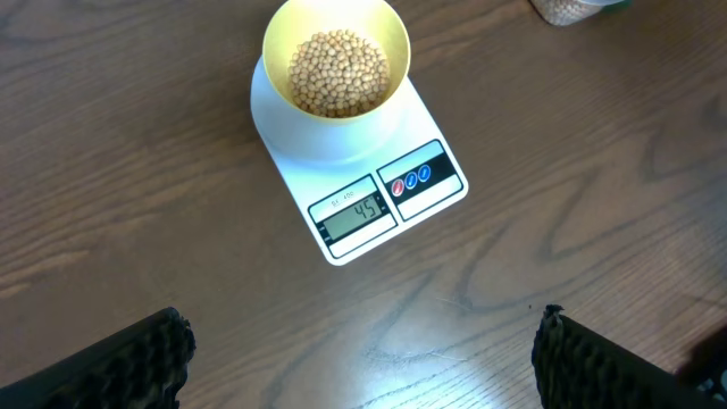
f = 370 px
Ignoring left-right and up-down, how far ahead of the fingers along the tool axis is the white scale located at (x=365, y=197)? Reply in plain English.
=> Only counting the approach direction, the white scale is forward of the fingertip plane by 24.0 cm.
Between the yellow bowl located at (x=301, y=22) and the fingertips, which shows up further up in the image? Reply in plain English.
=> In the image, the yellow bowl located at (x=301, y=22) appears further up.
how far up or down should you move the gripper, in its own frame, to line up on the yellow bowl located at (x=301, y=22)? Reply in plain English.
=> On the wrist cam picture, the yellow bowl is away from where the fingers aim, vertically, by 7.5 cm up.
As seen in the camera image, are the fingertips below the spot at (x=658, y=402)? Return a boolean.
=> False.
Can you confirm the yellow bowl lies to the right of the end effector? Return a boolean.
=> False
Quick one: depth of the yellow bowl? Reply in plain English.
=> The yellow bowl appears at a camera distance of 32.3 cm.
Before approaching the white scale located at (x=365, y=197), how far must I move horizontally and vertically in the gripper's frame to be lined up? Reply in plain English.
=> Aligning the claw with the white scale located at (x=365, y=197) in the end effector's frame takes 0.1 cm left and 7.2 cm down.
